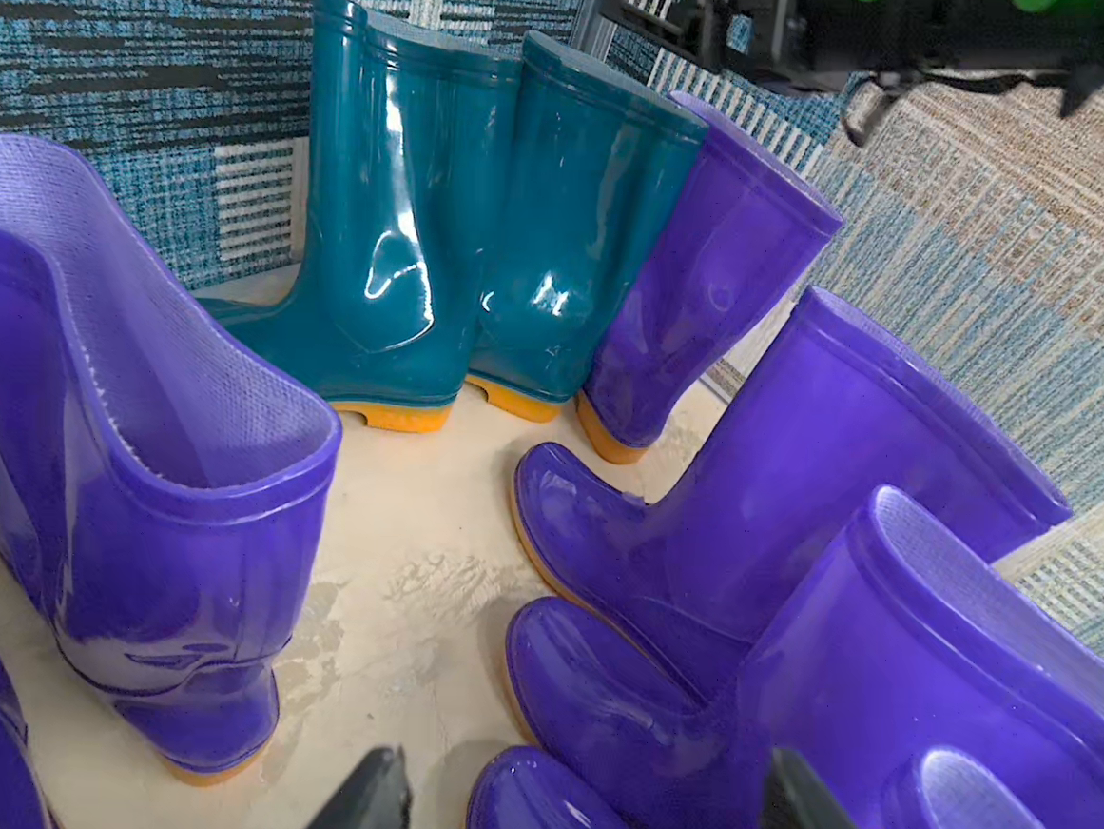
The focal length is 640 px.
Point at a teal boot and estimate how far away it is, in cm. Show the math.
Position in the image: (603, 145)
Opposite edges: (484, 389), (621, 74)
Span in the image = √((621 − 484)² + (389 − 74)²) = 344 px
Physical span ≈ 26.1 cm
Distance = focal length × physical span / span in the image = 640 × 26.1 / 344 = 48.6 cm
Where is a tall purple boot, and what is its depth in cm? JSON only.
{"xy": [127, 474], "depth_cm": 15.5}
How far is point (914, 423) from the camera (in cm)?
34.5
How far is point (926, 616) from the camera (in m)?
0.239
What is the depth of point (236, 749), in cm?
31.8
